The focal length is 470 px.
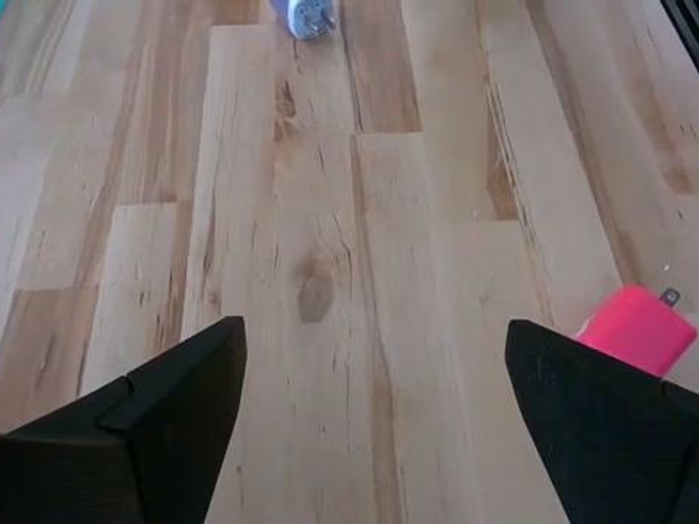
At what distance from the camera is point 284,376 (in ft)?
0.71

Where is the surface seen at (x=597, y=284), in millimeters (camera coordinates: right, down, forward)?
(125, 11, 240)

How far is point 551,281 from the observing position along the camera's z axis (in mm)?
240

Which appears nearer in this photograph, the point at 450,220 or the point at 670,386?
the point at 670,386

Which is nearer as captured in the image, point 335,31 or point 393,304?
point 393,304

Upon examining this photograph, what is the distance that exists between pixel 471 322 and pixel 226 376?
162 millimetres

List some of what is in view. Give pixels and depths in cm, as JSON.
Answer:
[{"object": "pink charger", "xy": [637, 331], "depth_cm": 19.6}]

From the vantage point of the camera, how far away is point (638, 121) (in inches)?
11.34

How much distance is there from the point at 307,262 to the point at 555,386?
6.59 inches

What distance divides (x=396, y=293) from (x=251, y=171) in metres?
0.11

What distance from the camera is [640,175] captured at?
0.27 meters

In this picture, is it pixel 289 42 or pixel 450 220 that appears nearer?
pixel 450 220

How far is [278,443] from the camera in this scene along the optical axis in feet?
0.67

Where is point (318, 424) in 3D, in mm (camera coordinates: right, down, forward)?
(-14, 72, 208)

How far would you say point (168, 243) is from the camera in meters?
0.25

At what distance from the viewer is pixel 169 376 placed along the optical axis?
7.4cm

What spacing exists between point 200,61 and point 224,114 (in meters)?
0.05

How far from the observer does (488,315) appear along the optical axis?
0.760 feet
